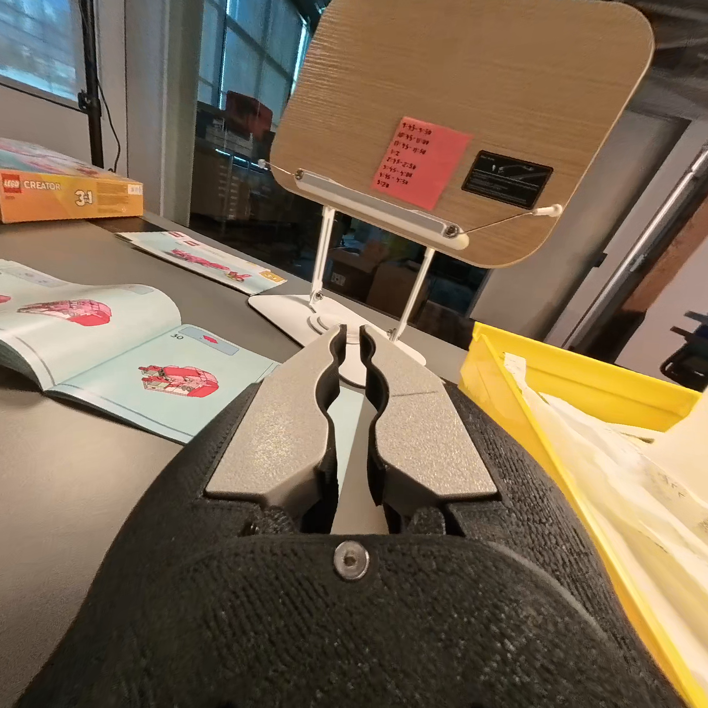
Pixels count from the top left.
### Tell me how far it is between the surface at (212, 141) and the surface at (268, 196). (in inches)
Best guess: 36.8 in.

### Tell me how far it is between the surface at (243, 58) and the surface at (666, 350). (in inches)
Best guess: 231.8 in.

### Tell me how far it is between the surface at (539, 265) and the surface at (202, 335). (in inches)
Best guess: 158.8 in.

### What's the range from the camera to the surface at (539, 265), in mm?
Roughly 3445 mm.

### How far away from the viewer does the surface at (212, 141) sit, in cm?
It's 315.2 cm away.

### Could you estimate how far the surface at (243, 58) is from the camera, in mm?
Looks like 3650 mm.

